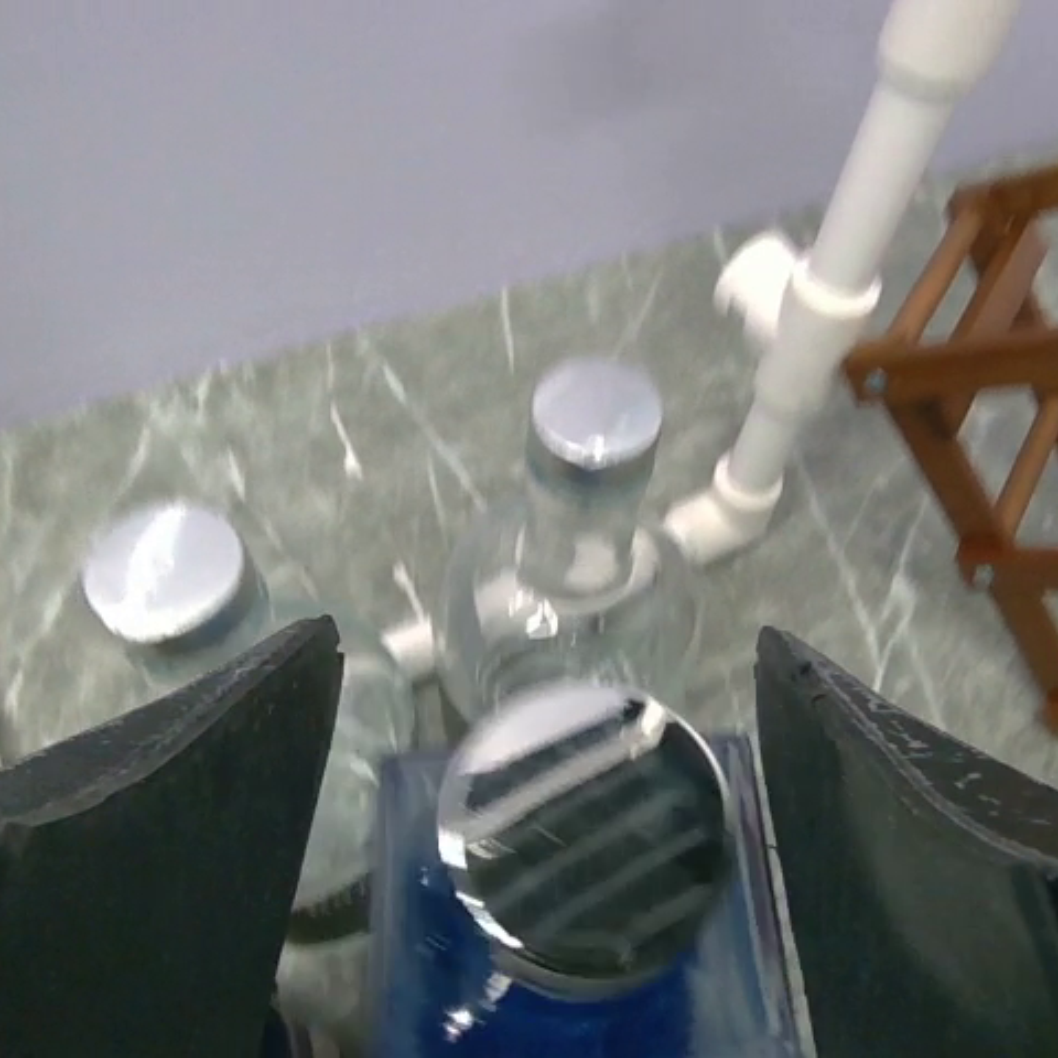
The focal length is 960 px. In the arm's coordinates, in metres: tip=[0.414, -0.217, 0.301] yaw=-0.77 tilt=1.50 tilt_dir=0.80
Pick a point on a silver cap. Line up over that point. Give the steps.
Silver cap: pixel (598, 397)
Spot straight below the gripper: (506, 979)
Offset right in the picture ≈ 0.012 m
Offset up in the picture ≈ 0.091 m
Picture right, in the arm's axes = (cos(yaw), sin(yaw)) = (cos(-0.77), sin(-0.77)) = (0.718, -0.696)
Picture up, in the arm's axes = (-sin(yaw), cos(yaw)) = (0.696, 0.718)
Move = offset right * picture right + offset up * picture up = 0.012 * (0.718, -0.696) + 0.091 * (0.696, 0.718) = (0.072, 0.057) m
Target = tip + move = (0.414, -0.217) + (0.072, 0.057) = (0.486, -0.160) m
Length of the move = sqrt(0.072^2 + 0.057^2) = 0.092 m
Already lined up (within 0.02 m)? 0.092 >= 0.02, so no
